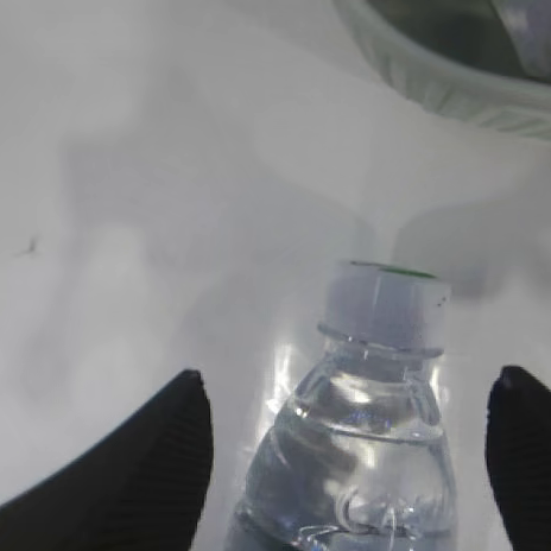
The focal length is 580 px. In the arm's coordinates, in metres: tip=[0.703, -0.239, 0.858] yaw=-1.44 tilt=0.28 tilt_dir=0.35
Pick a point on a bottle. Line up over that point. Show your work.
Bottle: at (350, 492)
Spot straight below the gripper: (353, 319)
Offset right in the picture: about -0.001 m
Offset up in the picture: about -0.044 m
Picture right, in the arm's axes = (cos(yaw), sin(yaw)) = (cos(-1.44), sin(-1.44)) = (0.130, -0.991)
Picture up, in the arm's axes = (-sin(yaw), cos(yaw)) = (0.991, 0.130)
Move = offset right * picture right + offset up * picture up = -0.001 * (0.130, -0.991) + (-0.044) * (0.991, 0.130) = (-0.044, -0.005) m
Goal = tip + move = (0.703, -0.239) + (-0.044, -0.005) = (0.659, -0.244) m
Distance to move = sqrt((-0.044)^2 + (-0.005)^2) = 0.044 m
Lined up already (within 0.02 m)? 0.044 >= 0.02, so no
